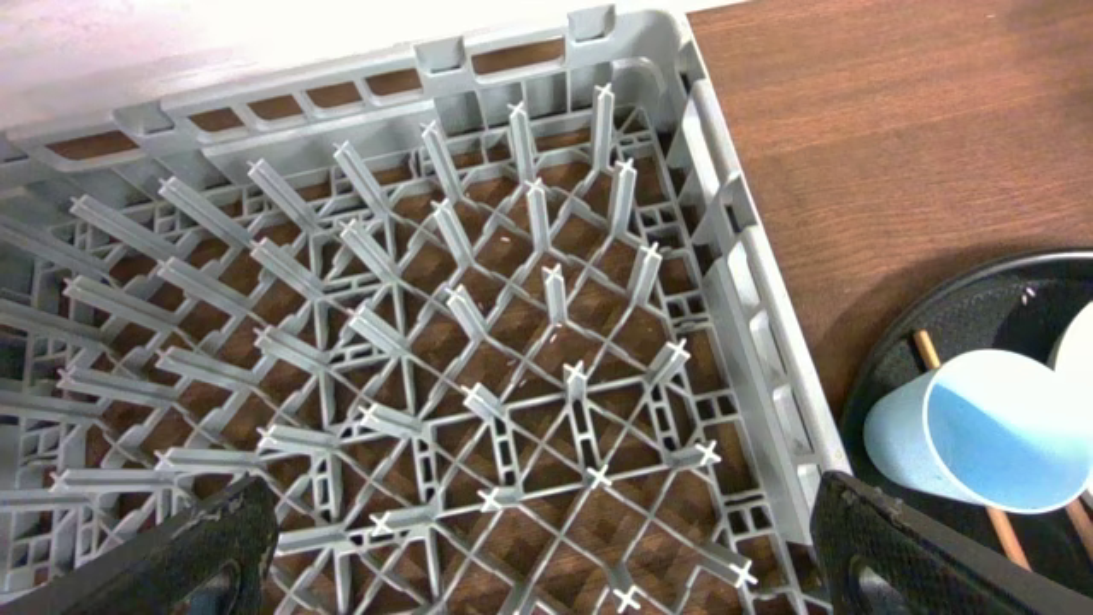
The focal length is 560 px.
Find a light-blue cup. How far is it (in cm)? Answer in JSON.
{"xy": [989, 434], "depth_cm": 30.3}
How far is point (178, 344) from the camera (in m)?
0.38
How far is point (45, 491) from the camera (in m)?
0.33
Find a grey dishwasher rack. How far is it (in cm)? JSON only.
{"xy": [479, 342], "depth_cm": 36.9}
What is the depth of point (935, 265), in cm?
38.0
